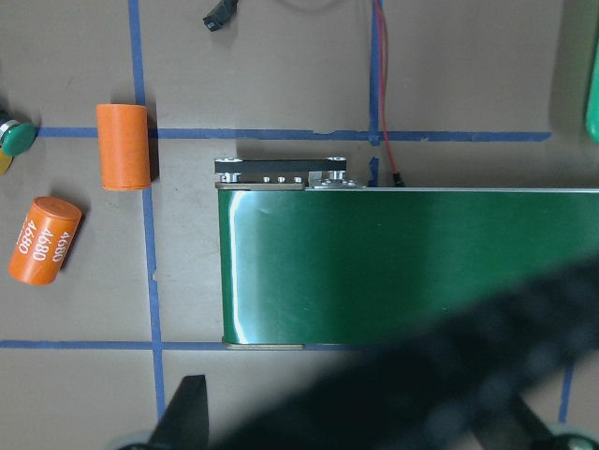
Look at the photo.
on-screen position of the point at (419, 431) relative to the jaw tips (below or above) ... below
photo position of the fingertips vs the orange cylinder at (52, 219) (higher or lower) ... lower
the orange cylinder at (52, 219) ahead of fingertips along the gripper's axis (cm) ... 27.1
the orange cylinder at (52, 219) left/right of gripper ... left
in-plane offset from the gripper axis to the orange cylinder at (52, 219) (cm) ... 26.1 to the left, 3.4 up
